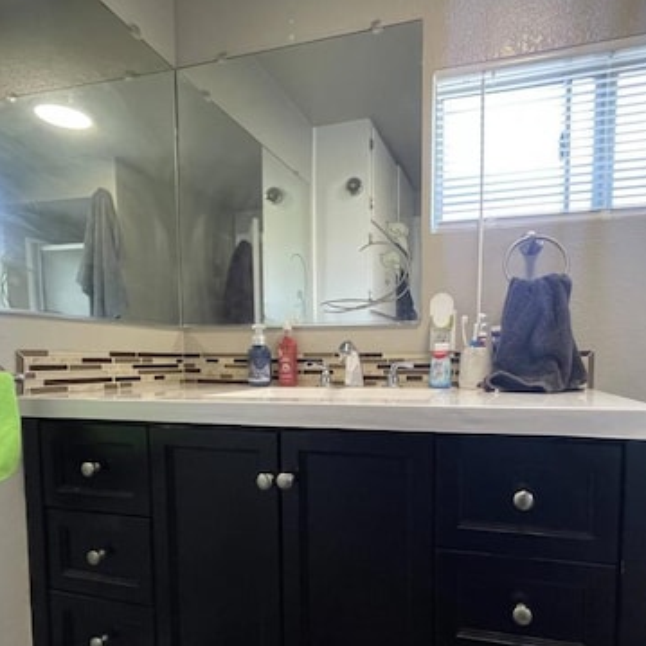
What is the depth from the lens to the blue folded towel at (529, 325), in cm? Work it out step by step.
Edge pixels: (543, 274), (543, 392)
Real size across the line of sight ≈ 27.9 cm
Apparent size = 392 - 274 = 118 px
Focal length ≈ 460 px
Distance = focal length · real size / apparent size = 460 · 27.9 / 118 = 108.8 cm
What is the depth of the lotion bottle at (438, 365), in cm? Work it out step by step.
Edge pixels: (440, 342), (439, 389)
Real size across the line of sight ≈ 12.7 cm
Apparent size = √((440 - 439)² + (389 - 342)²) = 47 px
Distance = focal length · real size / apparent size = 460 · 12.7 / 47 = 124.3 cm
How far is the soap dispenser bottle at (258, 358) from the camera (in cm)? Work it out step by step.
Edge pixels: (259, 323), (259, 385)
Real size across the line of sight ≈ 18.3 cm
Apparent size = 385 - 323 = 62 px
Distance = focal length · real size / apparent size = 460 · 18.3 / 62 = 135.8 cm
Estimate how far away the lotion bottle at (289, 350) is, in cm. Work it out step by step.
Edge pixels: (287, 321), (288, 386)
Real size across the line of sight ≈ 19.7 cm
Apparent size = √((288 - 287)² + (386 - 321)²) = 65 px
Distance = focal length · real size / apparent size = 460 · 19.7 / 65 = 139.4 cm
